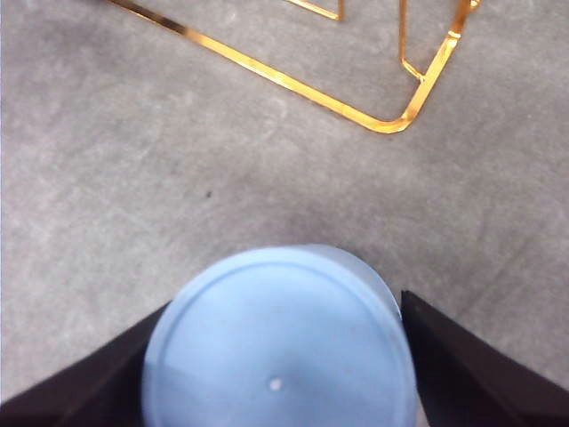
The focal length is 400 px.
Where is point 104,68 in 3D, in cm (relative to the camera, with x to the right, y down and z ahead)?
(-10.8, -8.3, 23.3)

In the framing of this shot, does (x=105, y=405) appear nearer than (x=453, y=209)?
Yes

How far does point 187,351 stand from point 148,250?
134mm

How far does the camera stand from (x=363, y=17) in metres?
0.213

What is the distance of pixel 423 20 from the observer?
0.207 m

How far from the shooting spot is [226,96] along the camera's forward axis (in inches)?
8.55

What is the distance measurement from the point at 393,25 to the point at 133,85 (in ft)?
0.475

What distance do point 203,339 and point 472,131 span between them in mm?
164

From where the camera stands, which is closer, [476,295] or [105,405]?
[105,405]

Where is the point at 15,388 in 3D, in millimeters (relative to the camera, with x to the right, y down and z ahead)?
(-142, 91, 206)

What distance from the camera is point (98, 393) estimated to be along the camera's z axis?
0.074 metres

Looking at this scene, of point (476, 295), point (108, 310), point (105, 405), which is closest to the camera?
point (105, 405)

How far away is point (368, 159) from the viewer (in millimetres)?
199

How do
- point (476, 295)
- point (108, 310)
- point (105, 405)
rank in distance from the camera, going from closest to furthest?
point (105, 405)
point (476, 295)
point (108, 310)

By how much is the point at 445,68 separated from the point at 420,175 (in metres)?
0.056

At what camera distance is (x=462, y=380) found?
8.4 centimetres

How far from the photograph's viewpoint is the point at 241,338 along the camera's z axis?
0.276 feet

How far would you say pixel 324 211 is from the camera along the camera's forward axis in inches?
7.77

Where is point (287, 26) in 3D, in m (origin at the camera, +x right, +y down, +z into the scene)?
(-0.002, -0.101, 0.219)

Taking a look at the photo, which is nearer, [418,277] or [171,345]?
[171,345]

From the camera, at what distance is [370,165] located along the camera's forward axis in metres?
0.198

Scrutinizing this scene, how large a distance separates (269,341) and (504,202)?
0.147 m

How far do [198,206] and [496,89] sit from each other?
15.8 centimetres
